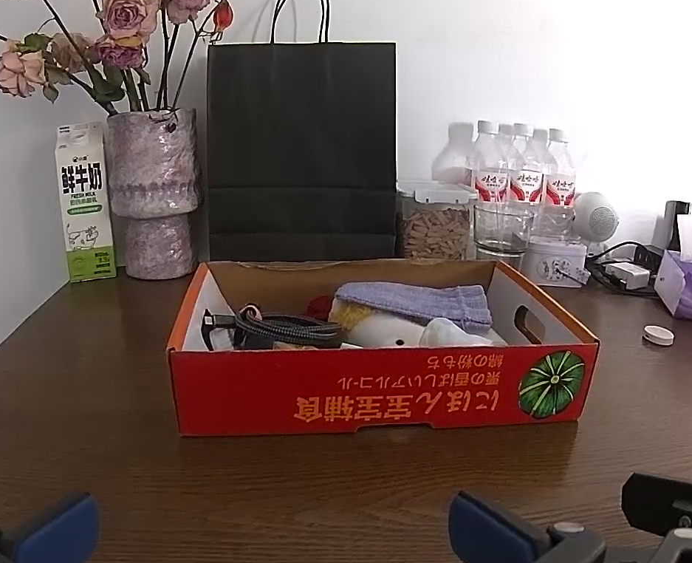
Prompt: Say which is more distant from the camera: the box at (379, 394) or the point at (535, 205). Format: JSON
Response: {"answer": "point at (535, 205)"}

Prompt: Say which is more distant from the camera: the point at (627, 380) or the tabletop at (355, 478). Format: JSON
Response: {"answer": "point at (627, 380)"}

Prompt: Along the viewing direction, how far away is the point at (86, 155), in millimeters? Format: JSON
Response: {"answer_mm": 709}

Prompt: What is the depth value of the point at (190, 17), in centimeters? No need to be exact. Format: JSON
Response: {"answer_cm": 61}

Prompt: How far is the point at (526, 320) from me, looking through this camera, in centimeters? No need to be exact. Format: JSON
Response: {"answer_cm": 54}

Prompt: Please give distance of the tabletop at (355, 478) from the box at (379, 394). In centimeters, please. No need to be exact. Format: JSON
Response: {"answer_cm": 6}

